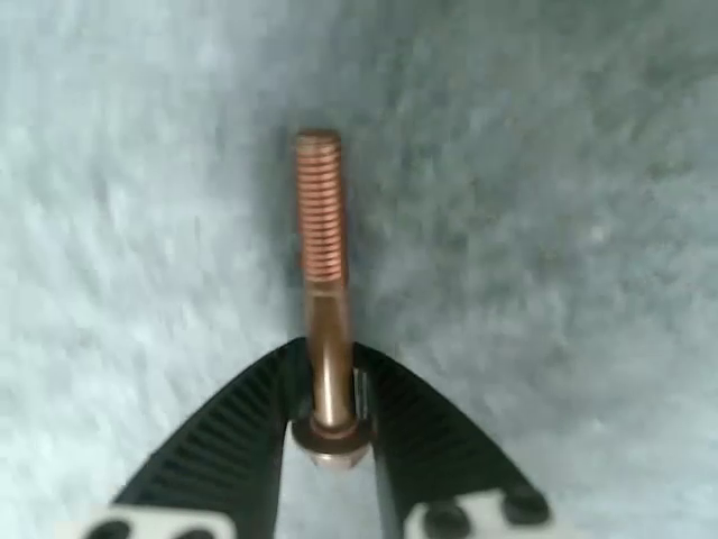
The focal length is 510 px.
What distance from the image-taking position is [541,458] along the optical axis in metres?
0.153

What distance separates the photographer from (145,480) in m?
0.084

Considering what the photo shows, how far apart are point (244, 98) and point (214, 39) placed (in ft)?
0.034

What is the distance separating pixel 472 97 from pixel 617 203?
39 millimetres

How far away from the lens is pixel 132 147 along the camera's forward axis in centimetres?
9.7

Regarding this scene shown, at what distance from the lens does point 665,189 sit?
0.102m

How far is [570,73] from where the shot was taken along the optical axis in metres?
0.090

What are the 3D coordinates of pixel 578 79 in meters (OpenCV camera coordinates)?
(0.039, -0.034, 0.090)

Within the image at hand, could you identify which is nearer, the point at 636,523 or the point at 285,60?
the point at 285,60

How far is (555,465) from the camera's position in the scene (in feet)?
0.508

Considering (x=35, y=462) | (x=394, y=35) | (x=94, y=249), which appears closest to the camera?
(x=394, y=35)

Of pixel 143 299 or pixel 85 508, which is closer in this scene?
pixel 143 299

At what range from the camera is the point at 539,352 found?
0.418 feet

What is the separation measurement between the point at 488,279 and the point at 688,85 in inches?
2.04

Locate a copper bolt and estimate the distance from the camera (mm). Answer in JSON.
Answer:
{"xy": [321, 259], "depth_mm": 101}

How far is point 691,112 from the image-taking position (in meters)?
0.093

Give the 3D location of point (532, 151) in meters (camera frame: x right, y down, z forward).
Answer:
(0.034, -0.023, 0.098)

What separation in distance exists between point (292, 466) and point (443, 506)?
0.089 meters
